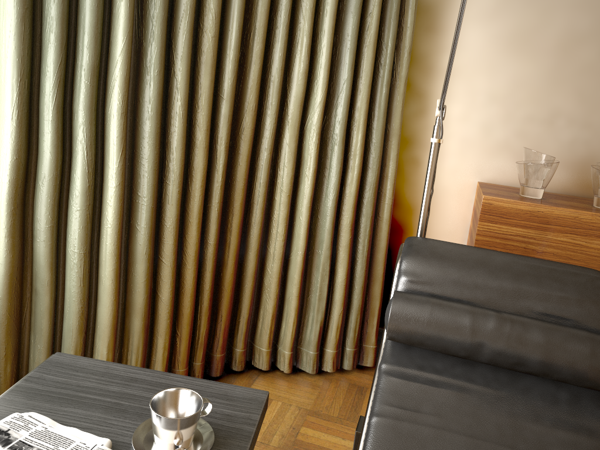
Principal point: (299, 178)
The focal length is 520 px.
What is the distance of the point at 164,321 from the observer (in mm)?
1852

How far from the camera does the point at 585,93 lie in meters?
2.20

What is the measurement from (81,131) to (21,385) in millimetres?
781

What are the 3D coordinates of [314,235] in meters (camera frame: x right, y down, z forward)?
(0.06, 0.24, 2.17)

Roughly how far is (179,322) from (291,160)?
0.74 meters

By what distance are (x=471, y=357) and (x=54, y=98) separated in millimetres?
1372

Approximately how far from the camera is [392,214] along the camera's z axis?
2.50 m

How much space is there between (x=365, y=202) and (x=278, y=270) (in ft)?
1.54

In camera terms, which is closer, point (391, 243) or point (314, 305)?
point (314, 305)

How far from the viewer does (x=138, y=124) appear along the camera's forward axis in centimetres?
171

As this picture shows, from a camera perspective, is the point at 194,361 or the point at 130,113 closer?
the point at 130,113

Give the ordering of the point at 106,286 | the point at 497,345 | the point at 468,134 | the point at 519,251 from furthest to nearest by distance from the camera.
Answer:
the point at 468,134
the point at 519,251
the point at 106,286
the point at 497,345

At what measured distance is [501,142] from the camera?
7.61ft

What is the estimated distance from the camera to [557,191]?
7.48 ft

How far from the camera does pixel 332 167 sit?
2.11m

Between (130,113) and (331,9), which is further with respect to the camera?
(331,9)

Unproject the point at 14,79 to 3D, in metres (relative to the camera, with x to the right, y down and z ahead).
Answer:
(-0.83, -0.29, 1.50)

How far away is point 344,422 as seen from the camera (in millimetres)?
1940

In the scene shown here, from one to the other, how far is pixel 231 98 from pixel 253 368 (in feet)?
3.86

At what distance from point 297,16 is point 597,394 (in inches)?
59.9

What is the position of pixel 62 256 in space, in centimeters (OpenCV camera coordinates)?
(-79, 26, 172)

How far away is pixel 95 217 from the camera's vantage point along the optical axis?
1.73 m

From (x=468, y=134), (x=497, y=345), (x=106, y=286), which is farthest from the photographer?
(x=468, y=134)
